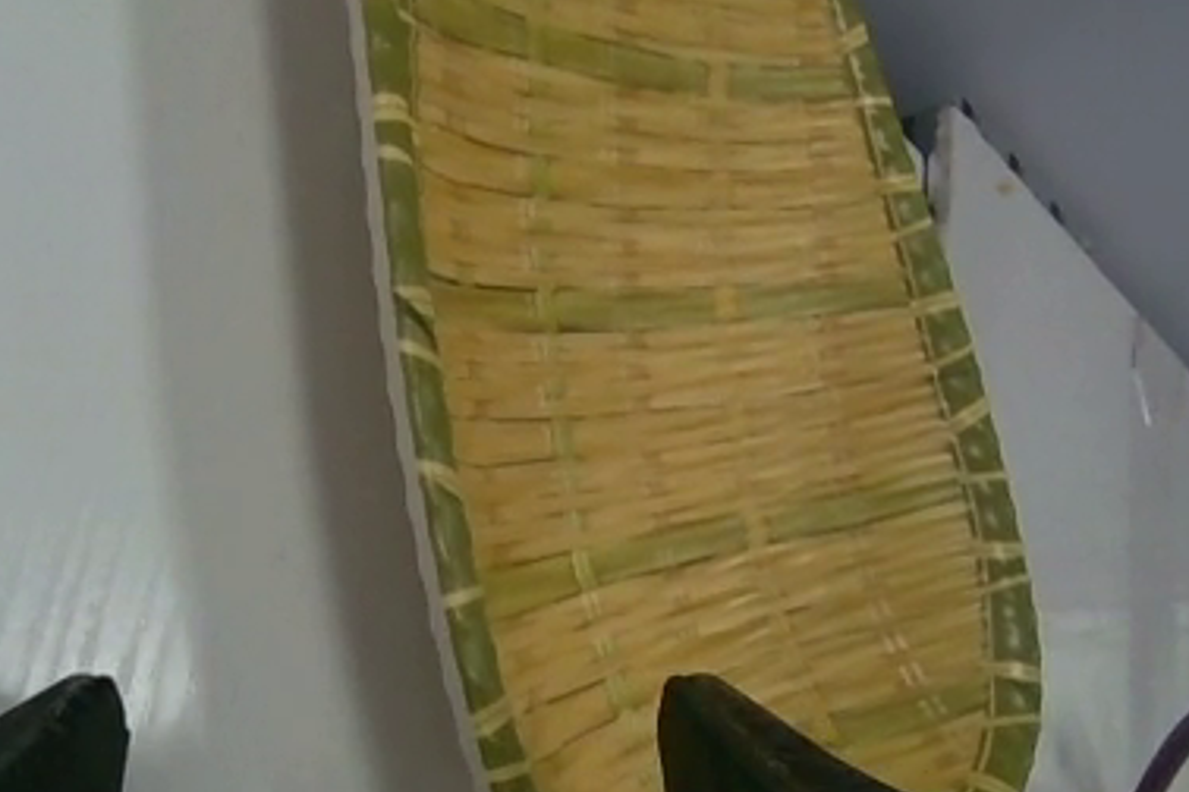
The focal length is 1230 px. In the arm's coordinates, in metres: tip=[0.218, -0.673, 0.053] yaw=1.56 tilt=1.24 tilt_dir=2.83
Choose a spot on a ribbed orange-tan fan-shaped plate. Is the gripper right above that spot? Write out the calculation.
Ribbed orange-tan fan-shaped plate: pixel (699, 435)
Going straight down, the gripper lands at: (256, 717)
Gap right in the picture ≈ 0.084 m
Gap up in the picture ≈ 0.057 m
Picture right, in the arm's axes = (cos(yaw), sin(yaw)) = (cos(1.56), sin(1.56)) = (0.011, 1.000)
Picture up, in the arm's axes = (-sin(yaw), cos(yaw)) = (-1.000, 0.011)
Move = gap right × picture right + gap up × picture up = 0.084 × (0.011, 1.000) + 0.057 × (-1.000, 0.011) = (-0.056, 0.085) m
Target = tip + move = (0.218, -0.673) + (-0.056, 0.085) = (0.162, -0.588) m
Distance to move = √((-0.056)² + 0.085²) = 0.102 m
Lined up (within 0.02 m)? 0.102 ≥ 0.02, so no
